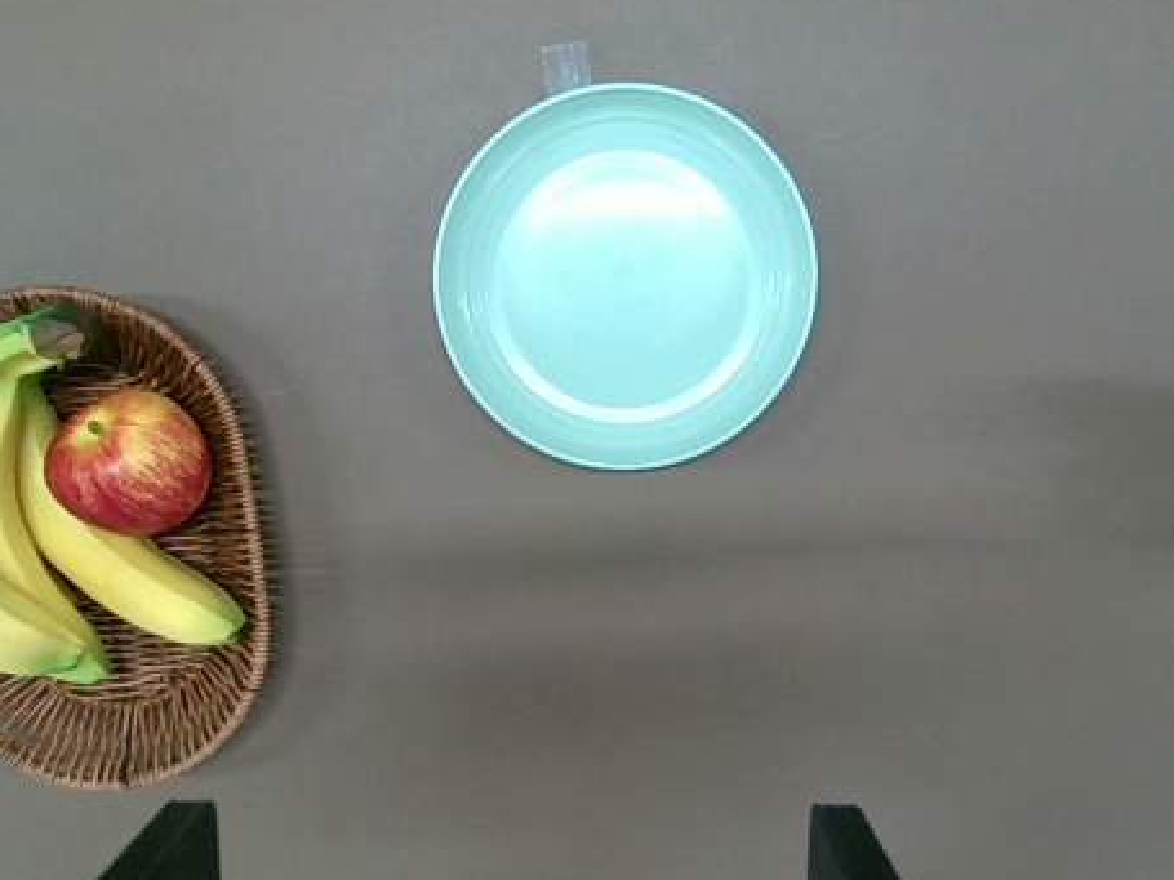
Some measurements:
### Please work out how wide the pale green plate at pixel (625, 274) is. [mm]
199 mm.

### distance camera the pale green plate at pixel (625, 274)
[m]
0.535 m.

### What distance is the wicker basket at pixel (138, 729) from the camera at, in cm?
57.3 cm.

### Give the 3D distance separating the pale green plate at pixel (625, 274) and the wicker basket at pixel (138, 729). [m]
0.379 m.

